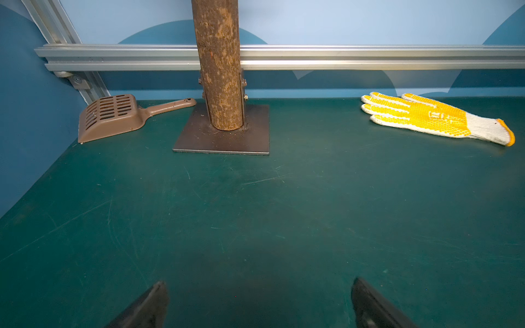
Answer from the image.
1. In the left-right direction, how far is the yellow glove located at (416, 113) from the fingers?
right: 10.9 inches
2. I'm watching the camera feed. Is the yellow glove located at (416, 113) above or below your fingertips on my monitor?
above
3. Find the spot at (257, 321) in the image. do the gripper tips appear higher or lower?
higher
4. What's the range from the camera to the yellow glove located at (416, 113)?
12.7 inches
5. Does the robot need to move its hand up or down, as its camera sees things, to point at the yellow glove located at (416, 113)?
up
